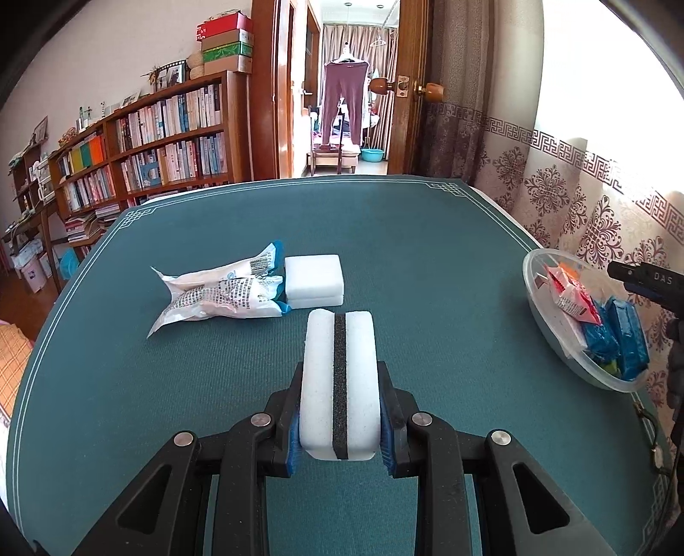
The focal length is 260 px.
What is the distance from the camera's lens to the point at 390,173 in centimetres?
59.4

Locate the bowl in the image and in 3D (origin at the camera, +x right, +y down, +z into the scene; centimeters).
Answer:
(552, 338), at (19.5, 3.5, 18.8)

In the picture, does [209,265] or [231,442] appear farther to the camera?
[209,265]

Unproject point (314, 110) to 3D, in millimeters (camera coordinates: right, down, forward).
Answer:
(-321, -2085, 2320)

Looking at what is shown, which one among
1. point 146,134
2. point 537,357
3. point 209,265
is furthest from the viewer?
point 146,134

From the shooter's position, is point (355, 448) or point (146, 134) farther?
point (146, 134)

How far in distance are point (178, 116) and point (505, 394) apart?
1503mm

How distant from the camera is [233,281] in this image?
0.20 m

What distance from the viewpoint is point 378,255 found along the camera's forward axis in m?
0.30

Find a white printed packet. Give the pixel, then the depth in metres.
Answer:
(222, 295), 0.193 metres

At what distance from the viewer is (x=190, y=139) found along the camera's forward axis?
939 millimetres

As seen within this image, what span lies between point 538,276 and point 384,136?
4266 mm

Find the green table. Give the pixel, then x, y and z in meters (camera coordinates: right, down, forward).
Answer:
[428, 256], at (0.101, -0.053, 0.302)

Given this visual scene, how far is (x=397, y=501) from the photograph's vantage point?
0.404ft

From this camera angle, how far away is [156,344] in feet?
0.64

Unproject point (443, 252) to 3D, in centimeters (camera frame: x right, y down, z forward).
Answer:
(12.5, -6.1, 31.1)

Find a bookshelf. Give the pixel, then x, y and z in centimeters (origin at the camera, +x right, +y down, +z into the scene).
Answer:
(150, 149), at (-101.9, -79.3, 93.0)

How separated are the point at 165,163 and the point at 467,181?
55.17 inches

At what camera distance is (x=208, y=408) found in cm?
16.0

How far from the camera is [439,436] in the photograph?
2.70 inches

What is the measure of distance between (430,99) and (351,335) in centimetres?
66.7
